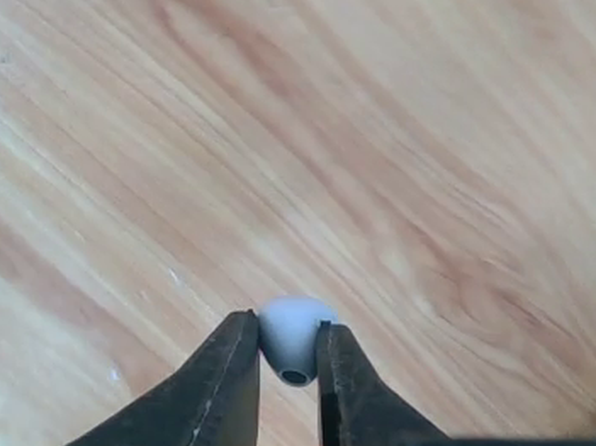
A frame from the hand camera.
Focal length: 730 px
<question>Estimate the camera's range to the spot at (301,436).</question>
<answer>Depth: 26.7 cm.</answer>
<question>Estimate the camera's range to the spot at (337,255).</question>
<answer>Depth: 25.1 cm.</answer>
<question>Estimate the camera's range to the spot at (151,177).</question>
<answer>Depth: 23.3 cm.</answer>
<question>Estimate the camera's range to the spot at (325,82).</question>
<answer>Depth: 23.4 cm.</answer>
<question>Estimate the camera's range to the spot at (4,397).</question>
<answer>Depth: 24.4 cm.</answer>
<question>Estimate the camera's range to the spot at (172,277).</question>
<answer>Depth: 24.3 cm.</answer>
